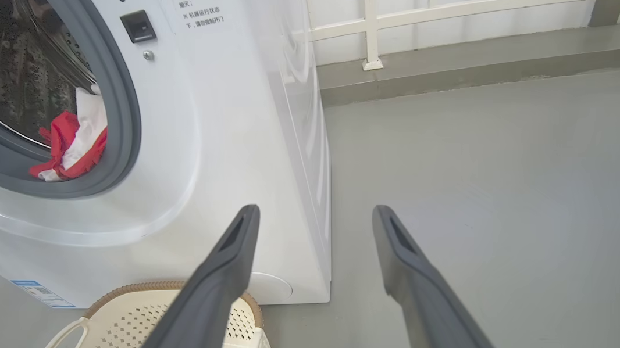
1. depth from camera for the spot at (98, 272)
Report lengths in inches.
It's roughly 17.0 in from the lens.
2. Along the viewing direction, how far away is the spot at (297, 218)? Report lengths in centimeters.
The depth is 32.5 cm.
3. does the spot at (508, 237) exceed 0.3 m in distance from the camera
yes
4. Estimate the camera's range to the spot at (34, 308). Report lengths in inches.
Somewhere near 22.9 in.
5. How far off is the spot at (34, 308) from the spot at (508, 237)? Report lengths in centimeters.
Just about 96.9 cm.
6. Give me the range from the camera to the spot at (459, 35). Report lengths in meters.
I'd say 1.010 m.
